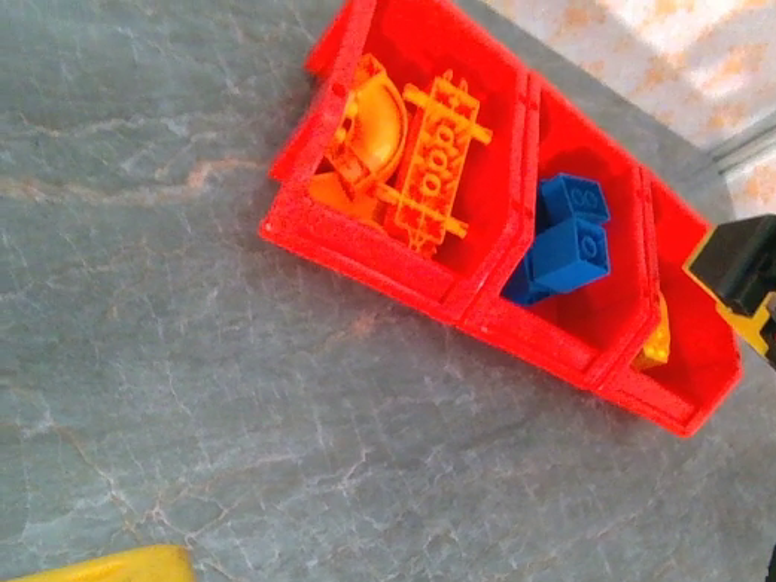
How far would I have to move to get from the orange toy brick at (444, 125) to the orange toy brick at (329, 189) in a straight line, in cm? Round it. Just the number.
8
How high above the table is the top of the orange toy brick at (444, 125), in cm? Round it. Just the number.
6
